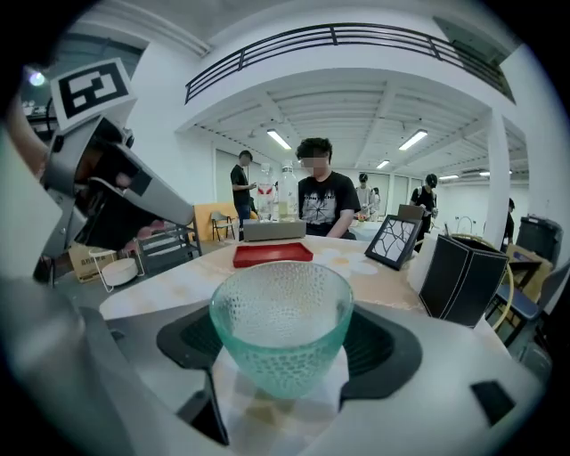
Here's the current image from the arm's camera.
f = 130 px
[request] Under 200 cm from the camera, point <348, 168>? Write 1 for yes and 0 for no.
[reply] 0
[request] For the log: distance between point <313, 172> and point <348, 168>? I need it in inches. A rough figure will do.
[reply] about 201 in
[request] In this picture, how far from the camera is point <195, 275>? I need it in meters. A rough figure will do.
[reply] about 0.24 m
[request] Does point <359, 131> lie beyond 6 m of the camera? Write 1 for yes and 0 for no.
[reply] 0
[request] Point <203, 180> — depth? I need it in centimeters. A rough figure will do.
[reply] about 282 cm
